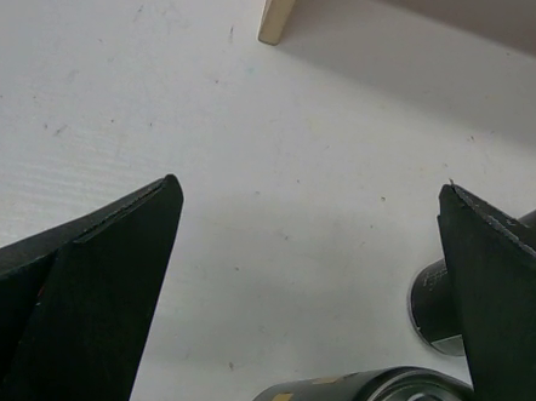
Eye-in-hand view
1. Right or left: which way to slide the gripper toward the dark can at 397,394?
Right for the dark can at 397,394.
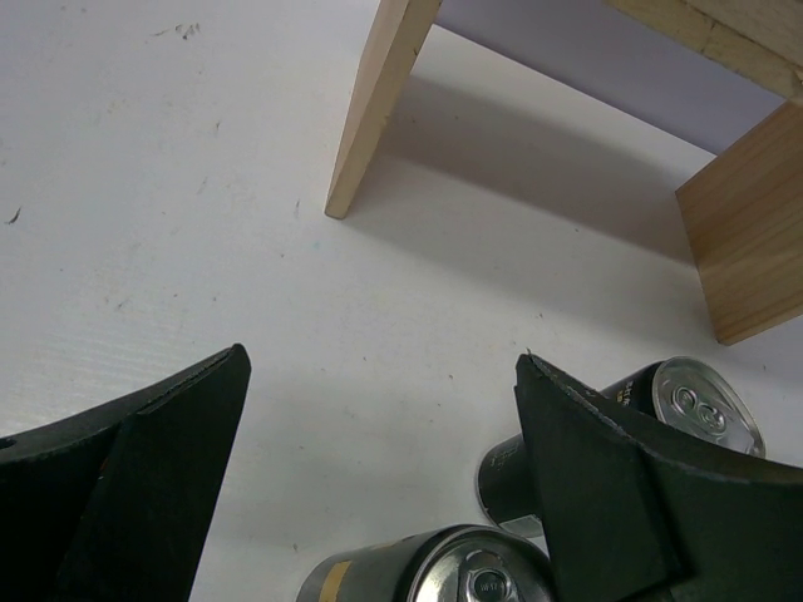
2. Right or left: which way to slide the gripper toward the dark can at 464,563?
Right for the dark can at 464,563.
